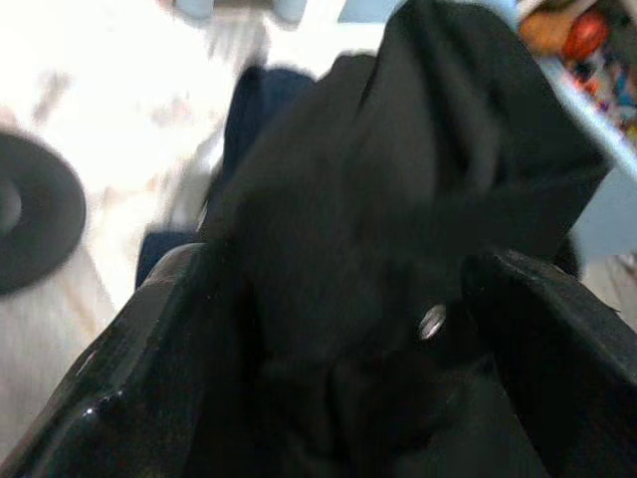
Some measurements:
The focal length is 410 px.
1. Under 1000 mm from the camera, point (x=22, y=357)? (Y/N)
Y
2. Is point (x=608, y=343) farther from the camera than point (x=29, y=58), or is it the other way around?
point (x=29, y=58)
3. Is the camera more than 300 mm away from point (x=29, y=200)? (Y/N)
Y
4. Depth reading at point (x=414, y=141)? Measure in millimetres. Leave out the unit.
170
